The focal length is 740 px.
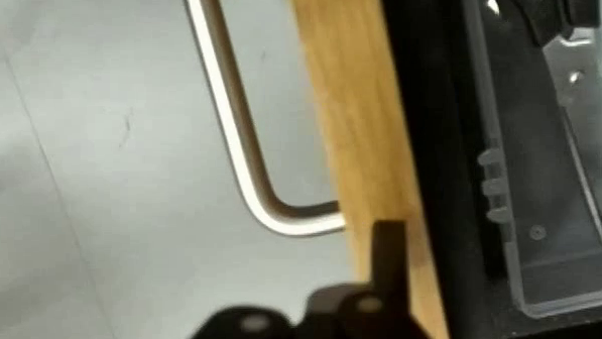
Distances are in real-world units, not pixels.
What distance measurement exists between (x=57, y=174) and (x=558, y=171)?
923 millimetres

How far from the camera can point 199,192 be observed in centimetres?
105.2

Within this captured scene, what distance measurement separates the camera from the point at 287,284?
42.53 inches

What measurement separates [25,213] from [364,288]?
3.392ft

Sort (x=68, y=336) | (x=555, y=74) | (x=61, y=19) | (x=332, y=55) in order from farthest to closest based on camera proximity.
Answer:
1. (x=68, y=336)
2. (x=61, y=19)
3. (x=555, y=74)
4. (x=332, y=55)

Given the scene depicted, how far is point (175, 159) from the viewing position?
1.043 metres

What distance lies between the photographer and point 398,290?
5.17 inches

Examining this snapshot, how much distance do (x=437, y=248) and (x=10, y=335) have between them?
1.096 meters

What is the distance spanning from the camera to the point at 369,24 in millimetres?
160

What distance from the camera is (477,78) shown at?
23.1 cm

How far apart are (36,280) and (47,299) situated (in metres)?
0.031

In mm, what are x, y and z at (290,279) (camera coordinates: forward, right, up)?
(1078, -13, -160)

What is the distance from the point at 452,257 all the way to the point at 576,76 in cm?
8.8

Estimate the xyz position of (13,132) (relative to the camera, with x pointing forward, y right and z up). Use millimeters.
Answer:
(1054, -381, 48)

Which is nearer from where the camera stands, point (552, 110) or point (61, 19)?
point (552, 110)

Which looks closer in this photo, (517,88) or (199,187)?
(517,88)

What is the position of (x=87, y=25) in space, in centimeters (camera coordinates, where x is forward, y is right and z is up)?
(99.9, -27.0, 18.4)

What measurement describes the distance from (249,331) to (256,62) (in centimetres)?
89.0

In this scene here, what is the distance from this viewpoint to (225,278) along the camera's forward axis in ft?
3.568

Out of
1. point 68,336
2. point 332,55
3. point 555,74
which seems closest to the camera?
point 332,55

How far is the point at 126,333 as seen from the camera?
3.700ft

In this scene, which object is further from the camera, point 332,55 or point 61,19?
point 61,19

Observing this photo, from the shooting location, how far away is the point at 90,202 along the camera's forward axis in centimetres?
107.3
